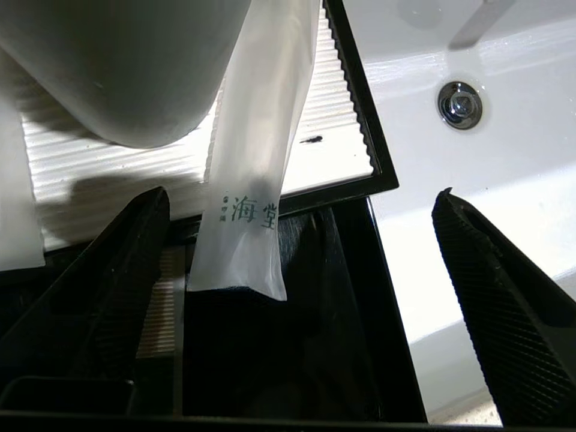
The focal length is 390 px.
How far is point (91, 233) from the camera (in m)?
0.143
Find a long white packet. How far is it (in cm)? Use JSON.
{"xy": [251, 180], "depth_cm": 14.0}
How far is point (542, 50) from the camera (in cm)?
45.6
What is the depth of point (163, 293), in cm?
19.1
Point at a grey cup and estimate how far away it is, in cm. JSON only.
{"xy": [112, 66], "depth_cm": 8.3}
